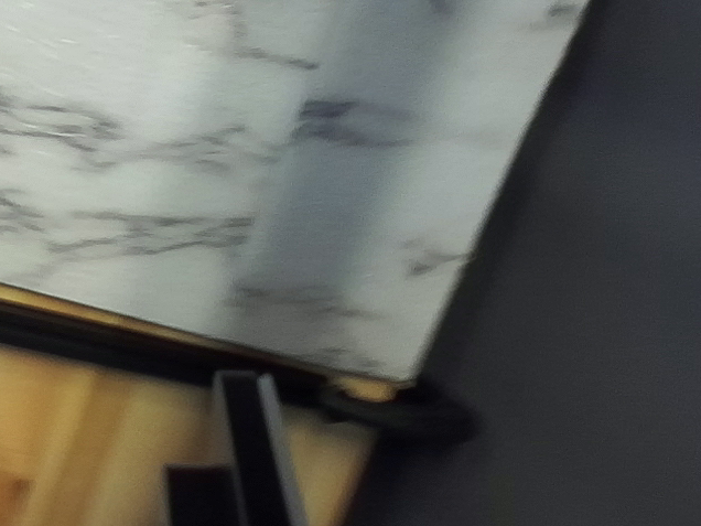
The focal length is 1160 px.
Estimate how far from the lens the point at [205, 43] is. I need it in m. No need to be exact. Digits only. 0.65
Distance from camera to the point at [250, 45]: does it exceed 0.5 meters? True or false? true
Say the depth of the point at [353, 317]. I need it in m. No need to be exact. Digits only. 0.78
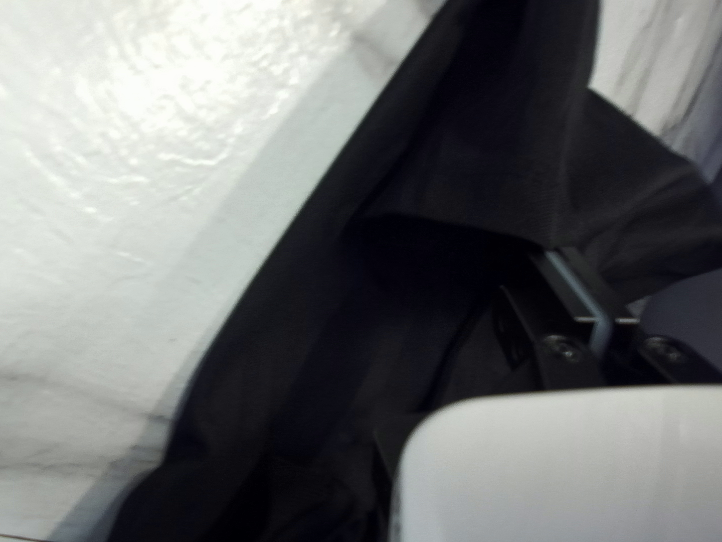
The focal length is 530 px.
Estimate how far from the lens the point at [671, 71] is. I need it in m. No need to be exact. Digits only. 0.43
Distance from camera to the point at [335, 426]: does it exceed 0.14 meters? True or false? true
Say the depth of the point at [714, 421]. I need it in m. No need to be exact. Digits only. 0.08
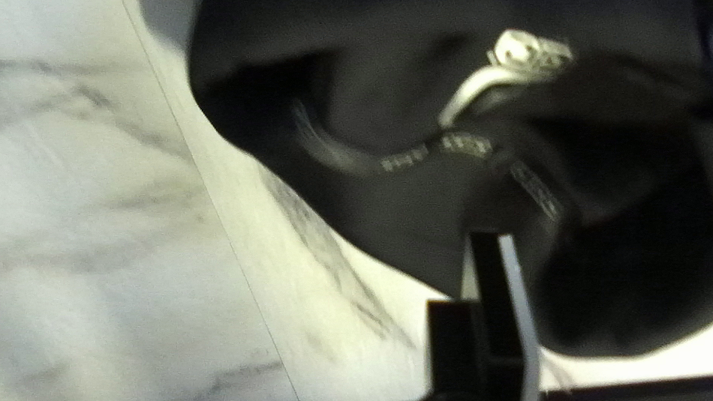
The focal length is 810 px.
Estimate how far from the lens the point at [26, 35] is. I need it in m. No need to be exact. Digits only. 0.27
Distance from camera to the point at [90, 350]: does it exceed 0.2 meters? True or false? true
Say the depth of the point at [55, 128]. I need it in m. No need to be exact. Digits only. 0.29
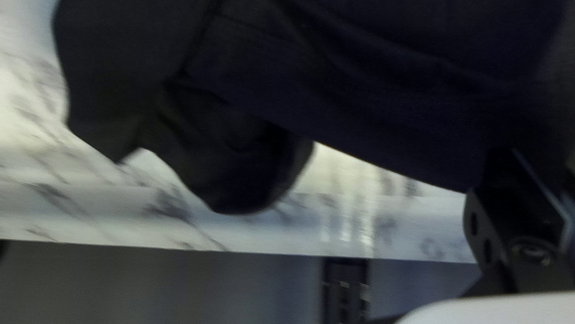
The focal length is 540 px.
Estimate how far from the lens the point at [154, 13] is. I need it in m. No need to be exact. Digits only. 0.21
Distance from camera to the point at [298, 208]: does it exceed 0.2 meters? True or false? true
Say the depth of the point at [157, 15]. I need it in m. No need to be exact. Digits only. 0.21
